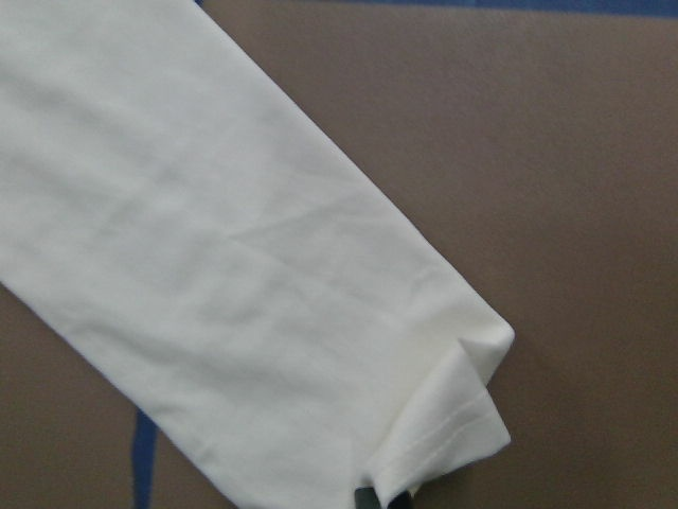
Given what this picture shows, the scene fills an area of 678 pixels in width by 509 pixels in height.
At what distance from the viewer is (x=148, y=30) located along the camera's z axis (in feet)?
0.660

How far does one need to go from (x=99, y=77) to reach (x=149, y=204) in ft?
0.188

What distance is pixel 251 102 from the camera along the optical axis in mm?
195

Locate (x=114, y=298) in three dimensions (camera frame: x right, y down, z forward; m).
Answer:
(-0.091, 0.019, 0.199)

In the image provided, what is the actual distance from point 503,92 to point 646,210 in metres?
0.067

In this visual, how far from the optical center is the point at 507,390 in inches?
7.16

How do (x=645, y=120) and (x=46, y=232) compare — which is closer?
(x=645, y=120)

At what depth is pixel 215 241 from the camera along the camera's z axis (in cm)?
19.5

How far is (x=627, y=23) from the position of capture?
17.9 centimetres

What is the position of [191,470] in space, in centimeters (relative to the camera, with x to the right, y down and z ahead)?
(-5.9, 8.6, 19.4)

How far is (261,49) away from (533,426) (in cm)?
17.8

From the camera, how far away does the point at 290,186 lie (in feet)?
0.631

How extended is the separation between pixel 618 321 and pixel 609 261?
0.022 meters

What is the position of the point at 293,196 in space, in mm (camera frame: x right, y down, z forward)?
(-18, -22, 192)

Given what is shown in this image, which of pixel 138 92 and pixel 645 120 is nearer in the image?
pixel 645 120

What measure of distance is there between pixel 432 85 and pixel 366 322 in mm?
94

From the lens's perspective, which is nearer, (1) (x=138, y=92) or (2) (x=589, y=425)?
(2) (x=589, y=425)

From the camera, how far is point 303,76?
0.632 feet

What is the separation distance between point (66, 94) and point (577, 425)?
24.0cm

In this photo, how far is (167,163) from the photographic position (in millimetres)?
198

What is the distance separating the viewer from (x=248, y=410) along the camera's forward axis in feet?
0.627
